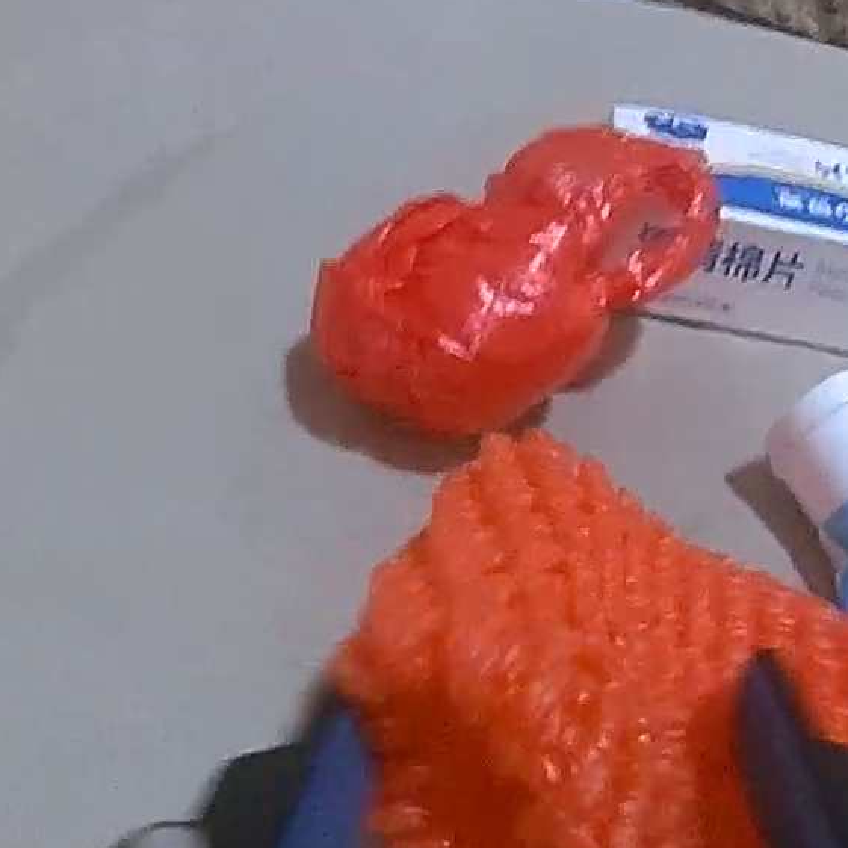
Q1. The red plastic bag at 457,316 — how wide is it in reality?
A1. 3.9 cm

Q2. What is the distance between the camera and the red plastic bag at 457,316?
A2. 16.6 cm

